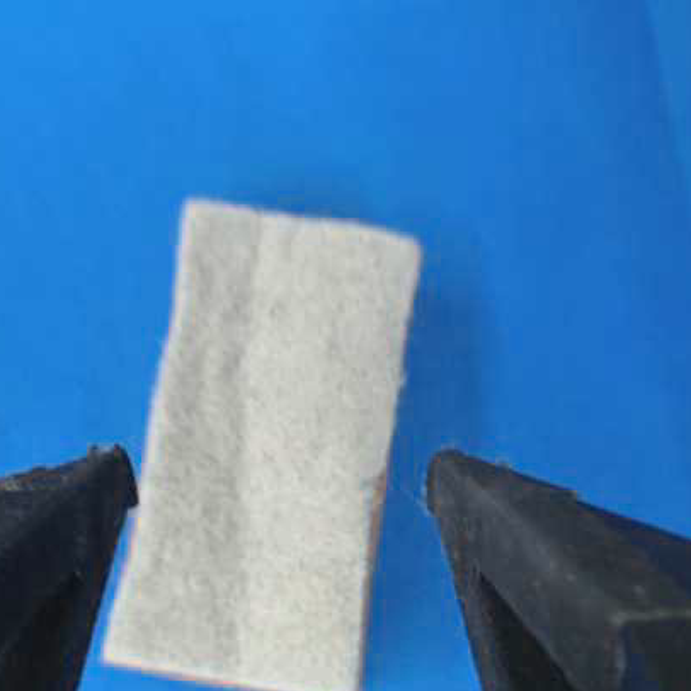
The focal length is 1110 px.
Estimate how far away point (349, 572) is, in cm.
24.1
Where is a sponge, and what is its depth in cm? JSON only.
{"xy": [264, 463], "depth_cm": 24.8}
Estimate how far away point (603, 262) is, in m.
0.288
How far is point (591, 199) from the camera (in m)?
0.290
